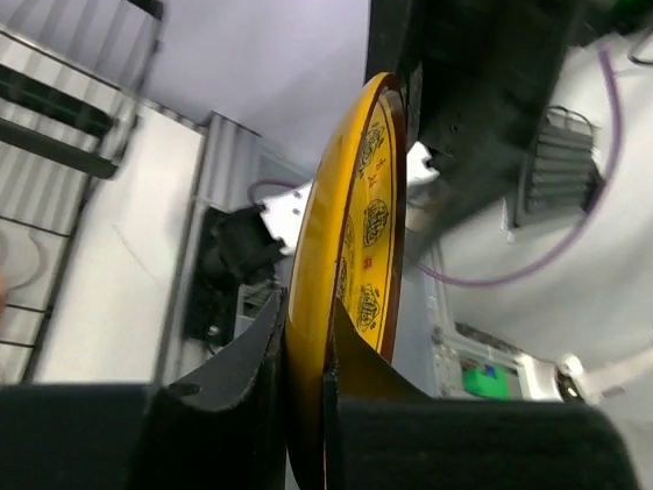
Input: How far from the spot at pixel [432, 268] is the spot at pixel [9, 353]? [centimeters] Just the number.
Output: 79.3
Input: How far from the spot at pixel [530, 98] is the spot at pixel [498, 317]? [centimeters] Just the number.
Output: 156.6
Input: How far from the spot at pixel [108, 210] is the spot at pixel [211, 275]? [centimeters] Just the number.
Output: 15.1
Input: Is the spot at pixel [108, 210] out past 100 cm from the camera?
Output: no
